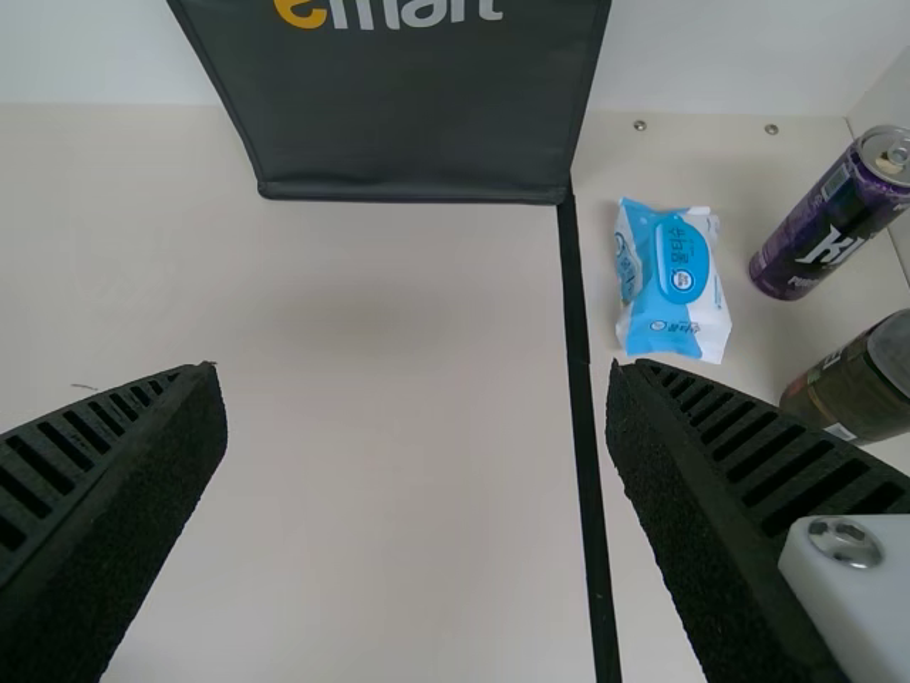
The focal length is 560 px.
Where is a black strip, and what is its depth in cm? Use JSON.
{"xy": [607, 658], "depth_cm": 38.0}
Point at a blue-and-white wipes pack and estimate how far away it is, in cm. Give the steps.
Position in the image: (674, 306)
Endpoints: (672, 211), (674, 352)
Apparent size = sqrt((674 - 672)^2 + (352 - 211)^2) = 141 px
True size ≈ 12.1 cm
Depth = focal length * true size / apparent size = 560 * 12.1 / 141 = 48.1 cm
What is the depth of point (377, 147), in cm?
49.0
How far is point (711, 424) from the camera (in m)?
0.089
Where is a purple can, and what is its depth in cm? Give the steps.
Position in the image: (860, 195)
Endpoints: (812, 188), (865, 241)
Apparent size = sqrt((865 - 812)^2 + (241 - 188)^2) = 75 px
True size ≈ 5.5 cm
Depth = focal length * true size / apparent size = 560 * 5.5 / 75 = 41.1 cm
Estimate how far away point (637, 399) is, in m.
0.098
